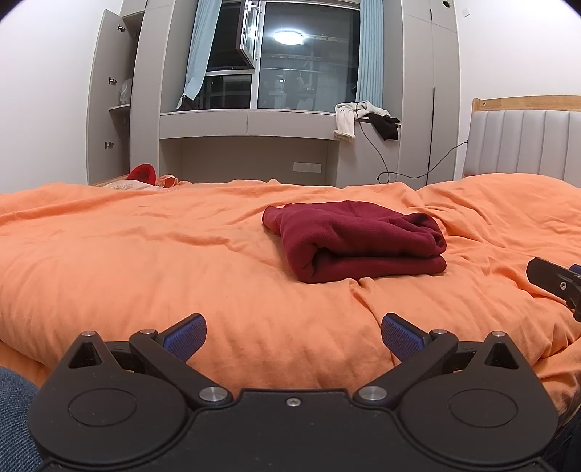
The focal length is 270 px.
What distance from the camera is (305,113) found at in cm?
178.0

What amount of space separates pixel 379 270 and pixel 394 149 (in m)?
1.88

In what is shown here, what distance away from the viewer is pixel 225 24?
1.94 m

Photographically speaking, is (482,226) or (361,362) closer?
(361,362)

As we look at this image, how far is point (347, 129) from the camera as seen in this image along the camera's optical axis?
1.75 meters

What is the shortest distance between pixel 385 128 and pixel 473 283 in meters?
1.83

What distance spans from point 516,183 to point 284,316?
0.76 metres

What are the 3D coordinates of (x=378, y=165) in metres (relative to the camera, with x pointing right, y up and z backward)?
(0.615, 0.639, -1.910)

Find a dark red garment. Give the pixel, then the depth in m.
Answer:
(354, 241), 0.289 m

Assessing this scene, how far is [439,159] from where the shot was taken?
6.254 ft

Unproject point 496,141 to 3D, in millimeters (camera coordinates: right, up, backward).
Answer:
(1127, 608, -1126)

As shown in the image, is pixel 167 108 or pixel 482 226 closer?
pixel 482 226

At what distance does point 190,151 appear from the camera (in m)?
2.32

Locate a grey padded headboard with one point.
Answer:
(523,145)

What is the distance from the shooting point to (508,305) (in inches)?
9.33

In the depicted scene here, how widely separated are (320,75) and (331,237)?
9.111 feet

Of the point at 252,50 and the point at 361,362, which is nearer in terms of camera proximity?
the point at 361,362

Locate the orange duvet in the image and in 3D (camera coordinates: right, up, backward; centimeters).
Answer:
(145, 254), at (-17.4, -0.5, -27.8)

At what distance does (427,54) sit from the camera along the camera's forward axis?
1595 mm

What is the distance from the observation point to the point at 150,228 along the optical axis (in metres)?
0.38
